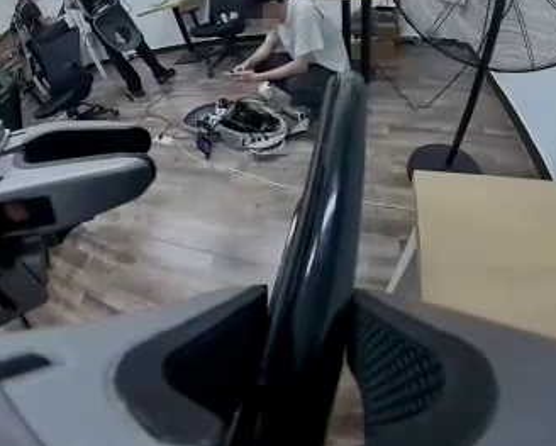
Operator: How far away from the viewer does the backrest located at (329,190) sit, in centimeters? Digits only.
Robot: 10.7
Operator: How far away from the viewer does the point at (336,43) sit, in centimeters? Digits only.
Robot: 123.2
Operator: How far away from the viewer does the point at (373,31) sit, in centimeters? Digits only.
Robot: 189.5
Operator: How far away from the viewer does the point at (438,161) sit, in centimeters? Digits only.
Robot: 120.6
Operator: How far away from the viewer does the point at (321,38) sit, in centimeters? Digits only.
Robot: 109.4
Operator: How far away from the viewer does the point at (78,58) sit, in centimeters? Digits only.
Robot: 182.5
